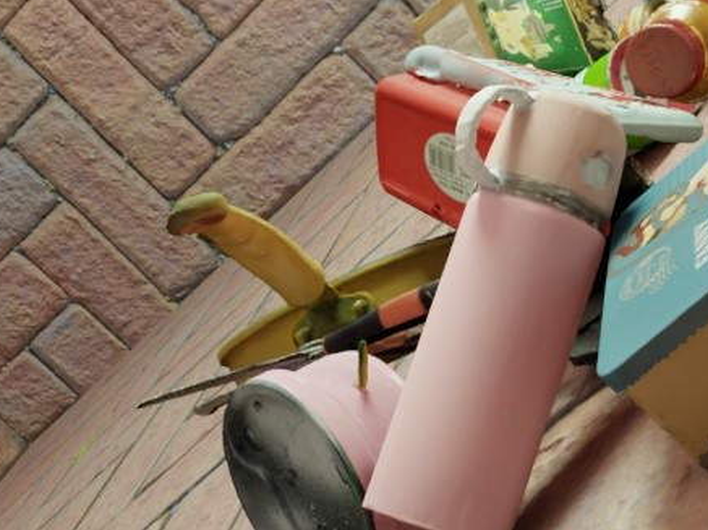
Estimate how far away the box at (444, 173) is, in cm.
81.3
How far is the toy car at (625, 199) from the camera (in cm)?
77.5
